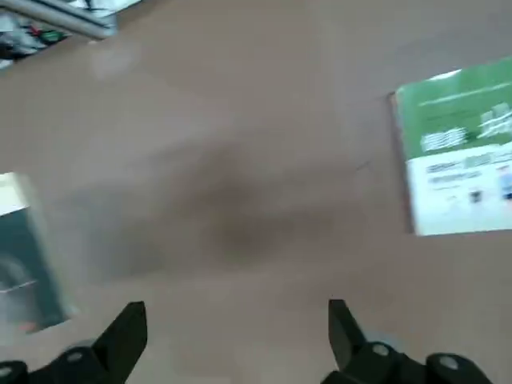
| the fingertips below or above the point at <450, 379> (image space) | above |
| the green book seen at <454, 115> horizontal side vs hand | right |
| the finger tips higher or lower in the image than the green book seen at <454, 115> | lower |
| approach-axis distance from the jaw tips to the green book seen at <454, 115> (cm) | 31.2 |
